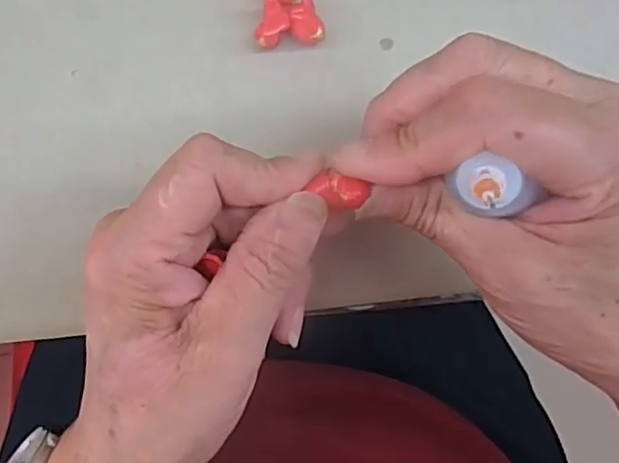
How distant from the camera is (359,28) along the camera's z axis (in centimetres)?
26.2

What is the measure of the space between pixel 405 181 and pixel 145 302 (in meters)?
0.082

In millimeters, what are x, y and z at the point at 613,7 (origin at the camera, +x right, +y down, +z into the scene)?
(137, -104, 285)

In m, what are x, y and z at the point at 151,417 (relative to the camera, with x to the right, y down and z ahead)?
(-0.047, 0.053, 0.172)

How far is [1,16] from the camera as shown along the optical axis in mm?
232

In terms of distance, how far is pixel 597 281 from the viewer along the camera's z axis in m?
0.176

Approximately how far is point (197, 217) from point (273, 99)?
102mm

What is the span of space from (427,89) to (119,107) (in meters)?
0.137

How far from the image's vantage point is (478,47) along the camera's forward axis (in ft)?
0.554

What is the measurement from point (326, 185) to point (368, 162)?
0.018 meters

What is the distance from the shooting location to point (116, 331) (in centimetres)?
16.9

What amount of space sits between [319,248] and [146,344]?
0.354ft

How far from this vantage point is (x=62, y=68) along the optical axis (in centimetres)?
23.8

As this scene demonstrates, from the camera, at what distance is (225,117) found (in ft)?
0.827

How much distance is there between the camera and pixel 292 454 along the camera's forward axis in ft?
0.954

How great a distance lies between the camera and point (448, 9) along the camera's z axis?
0.271 m

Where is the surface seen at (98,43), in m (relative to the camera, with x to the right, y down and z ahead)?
(-0.093, -0.083, 0.241)
